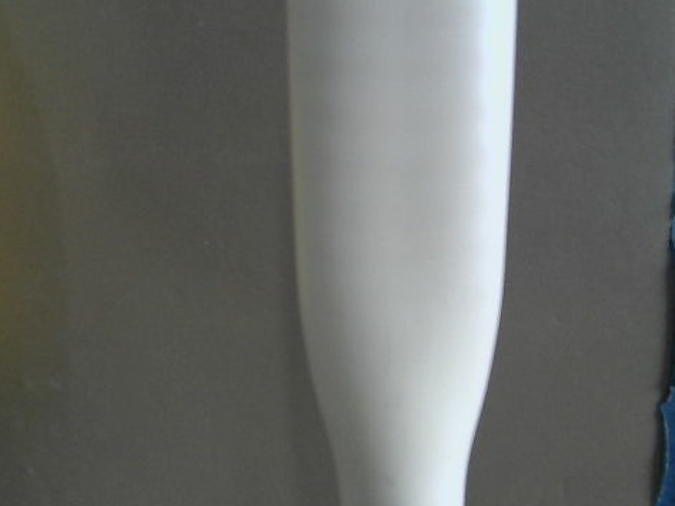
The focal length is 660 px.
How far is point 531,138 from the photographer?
249 mm

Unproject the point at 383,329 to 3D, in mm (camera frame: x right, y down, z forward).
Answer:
(7, 12, 104)

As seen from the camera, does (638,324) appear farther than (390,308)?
Yes

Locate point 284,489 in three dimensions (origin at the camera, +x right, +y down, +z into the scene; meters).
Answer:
(-0.023, 0.102, 0.281)

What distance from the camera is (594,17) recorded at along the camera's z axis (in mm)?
240

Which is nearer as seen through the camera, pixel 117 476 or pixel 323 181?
pixel 323 181

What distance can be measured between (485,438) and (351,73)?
0.661ft

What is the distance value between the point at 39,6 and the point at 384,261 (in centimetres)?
22.8

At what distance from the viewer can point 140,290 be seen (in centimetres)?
27.6

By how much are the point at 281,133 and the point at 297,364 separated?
0.09 metres

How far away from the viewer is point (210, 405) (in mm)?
279

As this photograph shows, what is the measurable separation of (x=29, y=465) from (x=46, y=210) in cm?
11.7

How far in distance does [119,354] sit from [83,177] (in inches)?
3.00

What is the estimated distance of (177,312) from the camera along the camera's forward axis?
27.5 cm

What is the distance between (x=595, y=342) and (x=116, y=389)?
0.20 meters

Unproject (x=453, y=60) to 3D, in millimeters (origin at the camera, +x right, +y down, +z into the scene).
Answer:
(18, -30, 103)

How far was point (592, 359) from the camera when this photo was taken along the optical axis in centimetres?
25.7

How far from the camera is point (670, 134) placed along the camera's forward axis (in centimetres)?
24.3

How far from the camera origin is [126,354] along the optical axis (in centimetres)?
28.1

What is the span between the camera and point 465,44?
10.4 centimetres

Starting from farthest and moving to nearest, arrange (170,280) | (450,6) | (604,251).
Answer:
(170,280)
(604,251)
(450,6)

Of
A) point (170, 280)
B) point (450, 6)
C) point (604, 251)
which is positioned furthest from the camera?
point (170, 280)

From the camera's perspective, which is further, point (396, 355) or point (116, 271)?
point (116, 271)
